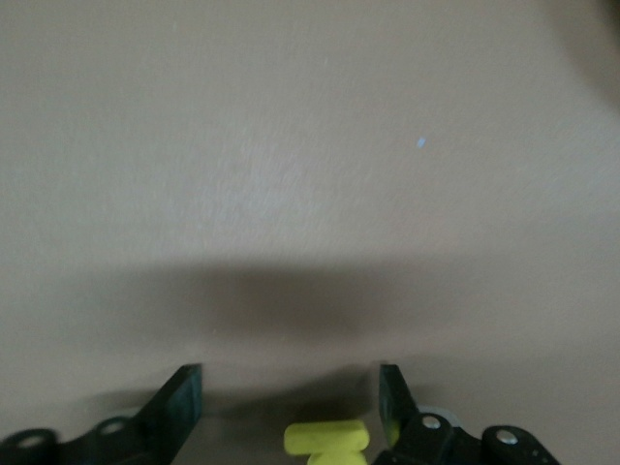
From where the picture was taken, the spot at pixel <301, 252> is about 16 centimeters away.
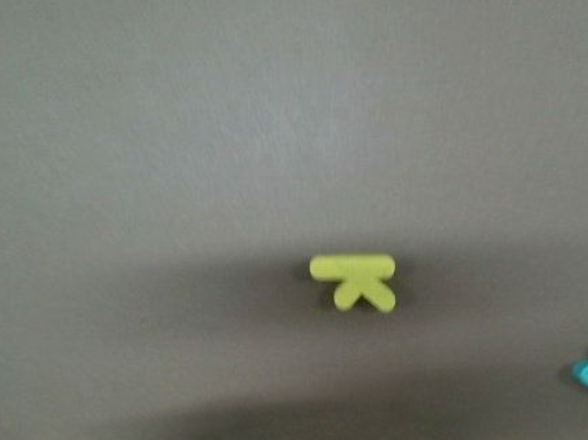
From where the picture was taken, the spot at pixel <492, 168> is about 21 centimeters away.
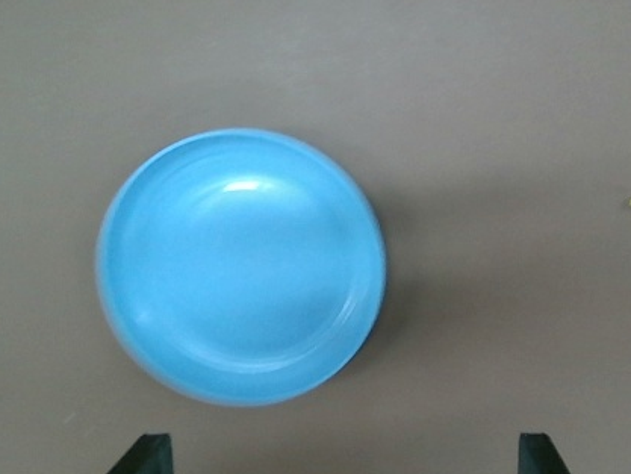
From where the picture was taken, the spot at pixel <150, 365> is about 44 centimeters away.
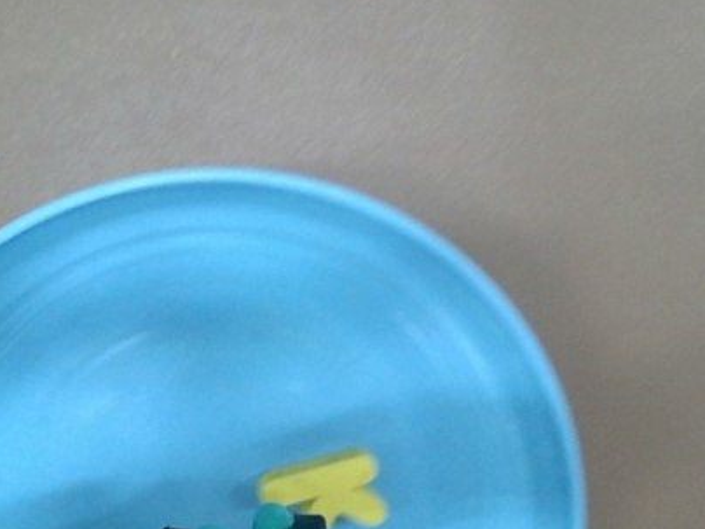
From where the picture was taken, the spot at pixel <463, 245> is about 21 centimeters away.
